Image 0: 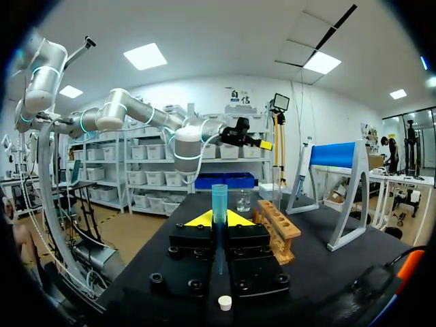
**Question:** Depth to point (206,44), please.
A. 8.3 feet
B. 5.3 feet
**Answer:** B

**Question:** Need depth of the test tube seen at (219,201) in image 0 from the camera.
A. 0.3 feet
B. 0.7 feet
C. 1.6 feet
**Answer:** A

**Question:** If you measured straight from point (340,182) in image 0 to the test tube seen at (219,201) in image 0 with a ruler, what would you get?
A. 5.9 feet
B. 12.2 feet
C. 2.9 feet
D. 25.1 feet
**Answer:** B

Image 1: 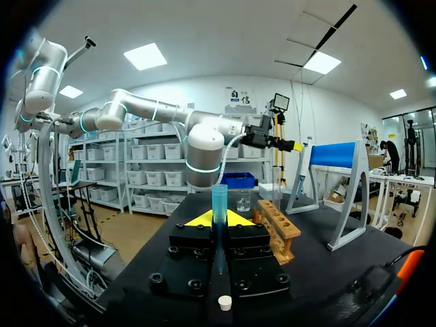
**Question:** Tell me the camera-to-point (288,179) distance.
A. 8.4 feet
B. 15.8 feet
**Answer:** A

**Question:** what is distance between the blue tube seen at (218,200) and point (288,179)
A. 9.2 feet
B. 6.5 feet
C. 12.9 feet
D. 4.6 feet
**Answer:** A

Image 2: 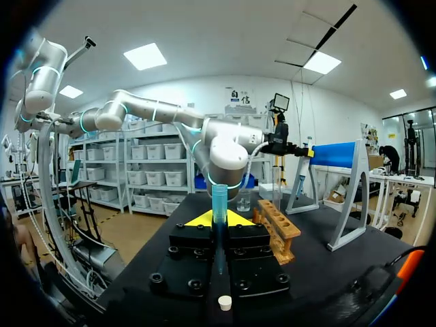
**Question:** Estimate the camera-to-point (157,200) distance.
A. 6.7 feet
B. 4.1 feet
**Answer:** A

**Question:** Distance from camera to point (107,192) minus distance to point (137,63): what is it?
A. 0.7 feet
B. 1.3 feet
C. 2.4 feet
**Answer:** B

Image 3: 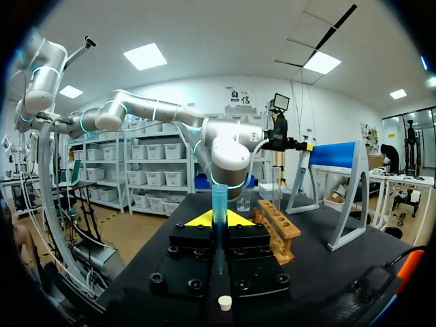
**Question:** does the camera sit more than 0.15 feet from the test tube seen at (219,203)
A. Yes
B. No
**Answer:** A

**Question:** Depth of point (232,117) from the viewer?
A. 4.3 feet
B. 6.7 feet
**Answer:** B

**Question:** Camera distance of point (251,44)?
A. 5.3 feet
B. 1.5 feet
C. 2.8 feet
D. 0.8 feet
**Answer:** A

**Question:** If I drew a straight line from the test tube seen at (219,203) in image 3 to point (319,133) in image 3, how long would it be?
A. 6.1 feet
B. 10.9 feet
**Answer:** B

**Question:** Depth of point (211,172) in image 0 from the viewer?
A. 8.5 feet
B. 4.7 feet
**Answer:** A

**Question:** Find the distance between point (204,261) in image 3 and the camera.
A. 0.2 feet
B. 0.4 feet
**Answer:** A

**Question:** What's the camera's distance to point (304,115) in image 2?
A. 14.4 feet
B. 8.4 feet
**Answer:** B

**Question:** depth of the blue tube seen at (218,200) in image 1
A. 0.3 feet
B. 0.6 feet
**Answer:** A

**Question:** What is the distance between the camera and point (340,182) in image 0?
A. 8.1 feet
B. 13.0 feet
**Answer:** A

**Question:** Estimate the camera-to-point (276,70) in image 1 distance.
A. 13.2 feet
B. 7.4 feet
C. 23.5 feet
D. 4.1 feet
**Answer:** B

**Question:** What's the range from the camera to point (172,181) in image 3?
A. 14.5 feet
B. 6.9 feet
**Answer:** B

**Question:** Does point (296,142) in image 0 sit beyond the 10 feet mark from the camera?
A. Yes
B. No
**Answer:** B

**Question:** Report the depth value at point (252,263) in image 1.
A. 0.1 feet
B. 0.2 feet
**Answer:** B

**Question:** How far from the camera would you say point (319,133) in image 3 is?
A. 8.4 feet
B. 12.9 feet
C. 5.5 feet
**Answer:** A

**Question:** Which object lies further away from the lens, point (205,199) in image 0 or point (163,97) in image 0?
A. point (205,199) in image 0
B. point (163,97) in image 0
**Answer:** B

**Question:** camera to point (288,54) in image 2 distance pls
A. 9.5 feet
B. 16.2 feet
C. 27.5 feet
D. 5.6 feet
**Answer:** D

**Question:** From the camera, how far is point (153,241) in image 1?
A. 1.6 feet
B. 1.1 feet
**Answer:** B

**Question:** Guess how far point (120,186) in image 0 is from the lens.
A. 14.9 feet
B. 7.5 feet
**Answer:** B

